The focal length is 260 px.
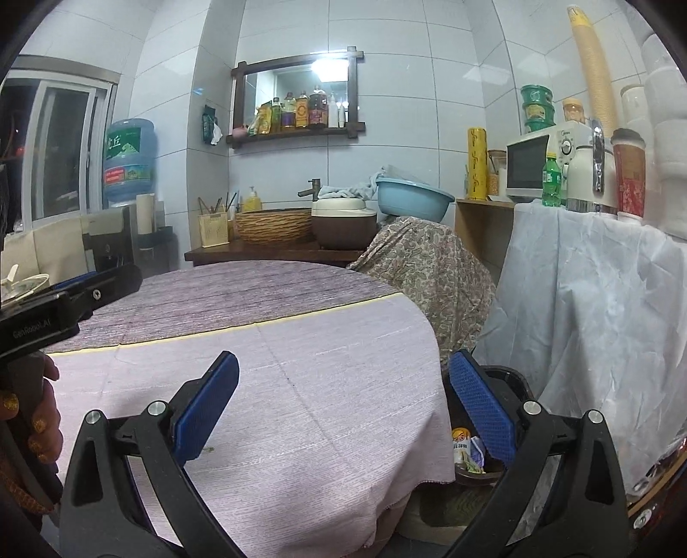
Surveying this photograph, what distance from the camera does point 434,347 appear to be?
1.129ft

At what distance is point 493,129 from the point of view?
1073 mm

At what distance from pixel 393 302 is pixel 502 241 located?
93.7 cm

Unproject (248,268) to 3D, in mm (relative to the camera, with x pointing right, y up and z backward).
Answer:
(-274, 25, -717)

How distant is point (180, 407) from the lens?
0.065m

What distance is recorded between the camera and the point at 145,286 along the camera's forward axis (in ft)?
1.842

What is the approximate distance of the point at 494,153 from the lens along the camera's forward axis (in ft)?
3.236

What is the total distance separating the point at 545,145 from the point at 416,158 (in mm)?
762

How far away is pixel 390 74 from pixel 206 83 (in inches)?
38.93

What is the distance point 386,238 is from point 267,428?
0.810 m

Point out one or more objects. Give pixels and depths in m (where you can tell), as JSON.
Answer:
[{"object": "white sheet", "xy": [593, 301]}, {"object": "green bottle", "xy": [551, 180], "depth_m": 0.515}, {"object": "basket sink", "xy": [275, 225], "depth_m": 1.001}, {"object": "blue basin", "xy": [412, 198], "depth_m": 0.960}, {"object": "microwave", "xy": [541, 161]}, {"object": "dark bin", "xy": [509, 374], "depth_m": 0.484}]

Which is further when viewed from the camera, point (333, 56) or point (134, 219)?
point (333, 56)

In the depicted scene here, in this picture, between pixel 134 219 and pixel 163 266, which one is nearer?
pixel 134 219

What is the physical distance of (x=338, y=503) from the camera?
140 millimetres

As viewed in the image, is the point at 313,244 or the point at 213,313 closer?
the point at 213,313

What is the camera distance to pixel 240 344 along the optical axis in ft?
1.146

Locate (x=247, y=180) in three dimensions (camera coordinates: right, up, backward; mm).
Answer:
(-555, 555, -1364)

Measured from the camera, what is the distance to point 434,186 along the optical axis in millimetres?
1294
